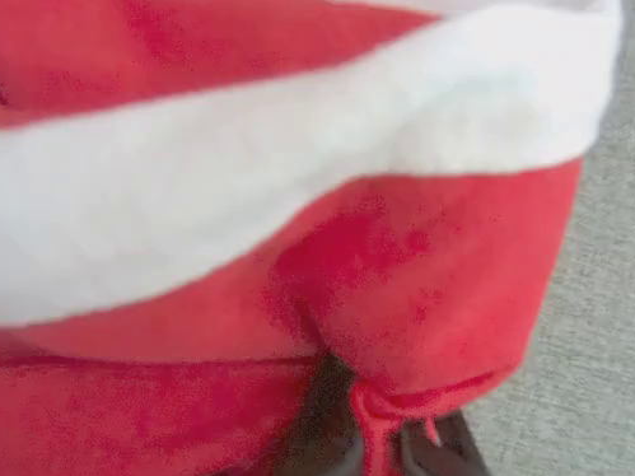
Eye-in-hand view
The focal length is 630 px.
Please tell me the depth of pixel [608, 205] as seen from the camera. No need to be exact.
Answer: Approx. 13 centimeters.
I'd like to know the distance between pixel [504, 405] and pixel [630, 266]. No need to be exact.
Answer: Approx. 4 centimeters.
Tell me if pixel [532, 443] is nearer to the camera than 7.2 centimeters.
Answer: No.
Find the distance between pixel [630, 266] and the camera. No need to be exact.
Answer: Approx. 13 centimeters.
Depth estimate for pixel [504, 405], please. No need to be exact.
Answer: Approx. 13 centimeters.
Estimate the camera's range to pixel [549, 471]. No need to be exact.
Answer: Approx. 13 centimeters.
